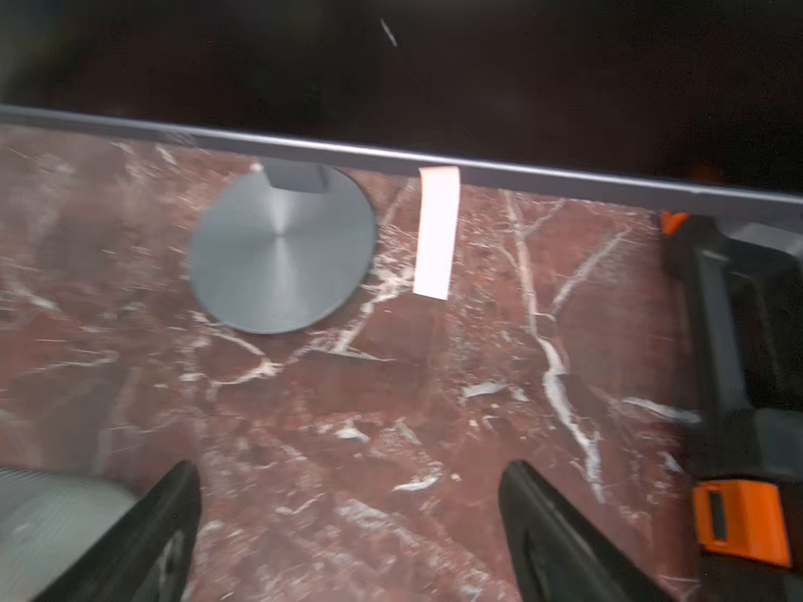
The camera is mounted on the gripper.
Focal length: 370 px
Right now, the sticky note at pixel (437, 232) is 13.6 centimetres from the gripper tips.
Projected onto the approach axis, the distance from the fingertips to the monitor at pixel (401, 62) comes to 10.1 centimetres.
The horizontal and vertical correction to target the monitor at pixel (401, 62) is 1.9 centimetres to the right and 9.1 centimetres up.
